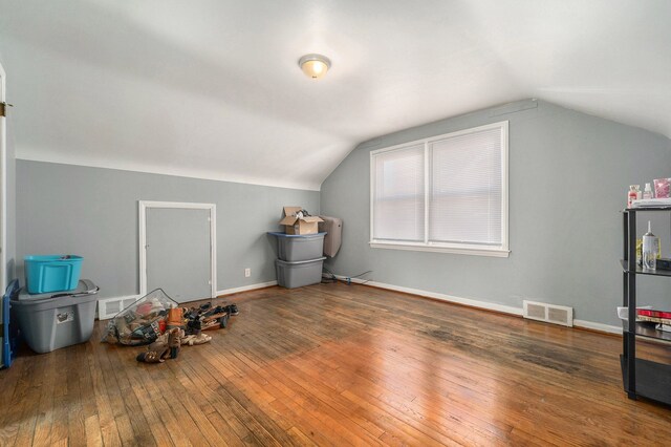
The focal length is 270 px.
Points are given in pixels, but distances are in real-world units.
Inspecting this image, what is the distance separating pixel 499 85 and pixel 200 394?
3577 mm

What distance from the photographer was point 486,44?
2.01m

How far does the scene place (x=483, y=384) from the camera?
5.94ft

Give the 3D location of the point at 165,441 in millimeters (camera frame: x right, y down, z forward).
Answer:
(-825, 1053, 1329)

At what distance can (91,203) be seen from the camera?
3035 mm

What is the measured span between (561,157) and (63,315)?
4887mm

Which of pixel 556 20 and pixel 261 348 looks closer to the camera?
pixel 556 20

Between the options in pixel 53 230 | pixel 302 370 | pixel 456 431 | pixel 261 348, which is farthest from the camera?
pixel 53 230

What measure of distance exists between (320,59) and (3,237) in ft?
8.95

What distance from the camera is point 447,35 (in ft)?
6.37

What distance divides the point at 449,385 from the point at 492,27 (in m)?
2.38

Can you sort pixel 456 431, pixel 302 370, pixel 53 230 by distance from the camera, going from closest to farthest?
pixel 456 431
pixel 302 370
pixel 53 230

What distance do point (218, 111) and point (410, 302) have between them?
3314mm

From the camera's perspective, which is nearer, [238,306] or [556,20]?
[556,20]

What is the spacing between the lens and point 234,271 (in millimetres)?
4188

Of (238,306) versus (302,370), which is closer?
(302,370)

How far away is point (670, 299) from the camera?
2.32 m

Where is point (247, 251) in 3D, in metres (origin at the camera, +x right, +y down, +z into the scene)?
(-1.39, 0.44, 4.35)

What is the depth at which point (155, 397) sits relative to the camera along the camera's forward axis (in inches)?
66.3

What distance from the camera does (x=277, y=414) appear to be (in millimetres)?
1527

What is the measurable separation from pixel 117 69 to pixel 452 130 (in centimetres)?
359

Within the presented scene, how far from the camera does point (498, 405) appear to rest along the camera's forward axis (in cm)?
160

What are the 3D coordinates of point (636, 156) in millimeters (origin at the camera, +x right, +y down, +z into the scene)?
(2700, -596, 2459)
